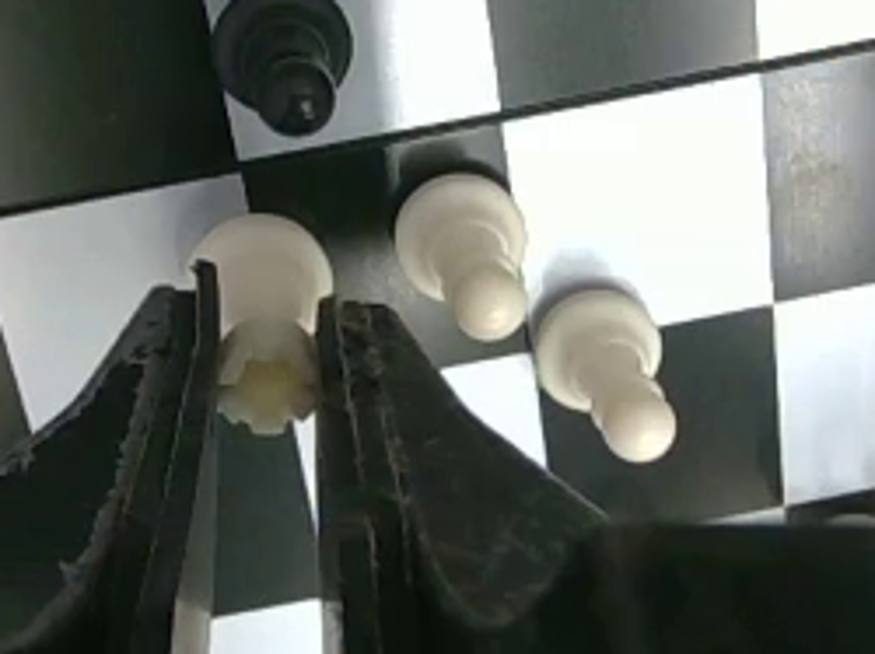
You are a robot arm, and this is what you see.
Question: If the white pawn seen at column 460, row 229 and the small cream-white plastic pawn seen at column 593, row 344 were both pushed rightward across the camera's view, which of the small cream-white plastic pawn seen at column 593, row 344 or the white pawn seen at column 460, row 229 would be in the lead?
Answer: the small cream-white plastic pawn

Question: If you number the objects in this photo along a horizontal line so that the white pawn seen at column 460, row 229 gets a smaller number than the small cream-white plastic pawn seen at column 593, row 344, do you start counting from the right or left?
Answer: left

